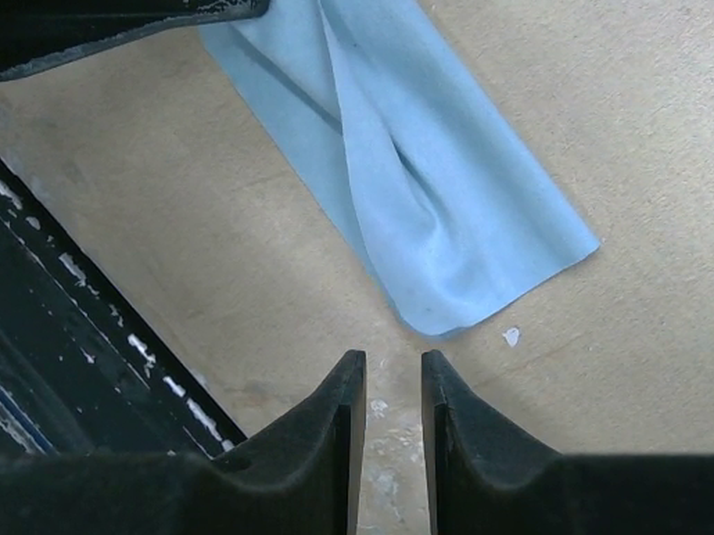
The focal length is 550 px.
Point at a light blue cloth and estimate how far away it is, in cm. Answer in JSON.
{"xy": [408, 157], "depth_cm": 17.0}
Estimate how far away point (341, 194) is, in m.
0.176
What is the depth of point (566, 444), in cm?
17.6
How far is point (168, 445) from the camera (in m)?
0.200
